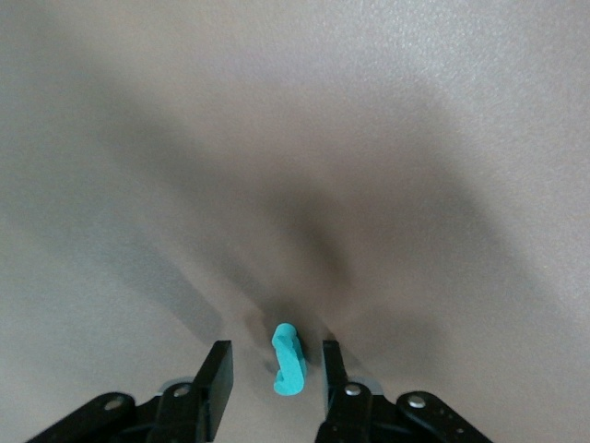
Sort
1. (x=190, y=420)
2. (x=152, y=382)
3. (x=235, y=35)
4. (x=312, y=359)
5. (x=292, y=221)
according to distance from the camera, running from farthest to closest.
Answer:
(x=152, y=382) → (x=312, y=359) → (x=292, y=221) → (x=235, y=35) → (x=190, y=420)

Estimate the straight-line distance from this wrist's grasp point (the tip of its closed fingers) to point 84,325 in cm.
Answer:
9.7

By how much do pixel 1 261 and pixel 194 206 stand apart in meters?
0.11

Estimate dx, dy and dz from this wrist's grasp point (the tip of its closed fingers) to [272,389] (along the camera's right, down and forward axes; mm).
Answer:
(-2, 16, 5)

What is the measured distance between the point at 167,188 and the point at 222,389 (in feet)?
0.28

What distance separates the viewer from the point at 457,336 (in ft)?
0.47

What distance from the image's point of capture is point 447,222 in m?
0.13

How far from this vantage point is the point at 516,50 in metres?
0.11

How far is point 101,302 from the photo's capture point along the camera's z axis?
168 millimetres

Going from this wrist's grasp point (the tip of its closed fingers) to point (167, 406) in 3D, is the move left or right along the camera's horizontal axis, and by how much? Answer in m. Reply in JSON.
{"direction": "left", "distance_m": 0.029}

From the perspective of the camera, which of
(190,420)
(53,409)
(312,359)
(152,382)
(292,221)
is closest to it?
(190,420)

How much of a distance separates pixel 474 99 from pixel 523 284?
70mm

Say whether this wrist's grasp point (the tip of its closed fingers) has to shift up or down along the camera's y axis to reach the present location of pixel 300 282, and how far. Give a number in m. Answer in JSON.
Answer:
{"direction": "up", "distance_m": 0.039}

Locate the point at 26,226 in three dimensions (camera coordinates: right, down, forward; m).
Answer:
(-0.123, 0.000, 0.160)

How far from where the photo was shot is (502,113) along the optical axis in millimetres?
113

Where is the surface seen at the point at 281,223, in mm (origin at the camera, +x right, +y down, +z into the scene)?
(-6, -1, 139)

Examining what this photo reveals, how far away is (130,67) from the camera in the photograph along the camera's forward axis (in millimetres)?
128

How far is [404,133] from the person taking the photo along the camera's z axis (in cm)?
12.0

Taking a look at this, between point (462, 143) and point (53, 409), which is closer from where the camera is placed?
point (462, 143)

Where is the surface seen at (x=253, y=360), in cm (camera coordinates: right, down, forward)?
(-2.1, 6.2, 16.5)

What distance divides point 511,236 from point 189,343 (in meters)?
0.14

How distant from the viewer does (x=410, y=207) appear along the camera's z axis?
0.13 meters

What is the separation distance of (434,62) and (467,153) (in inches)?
1.24

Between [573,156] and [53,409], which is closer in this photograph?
[573,156]

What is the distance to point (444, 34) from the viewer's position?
4.25 inches

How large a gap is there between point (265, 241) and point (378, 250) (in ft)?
0.15
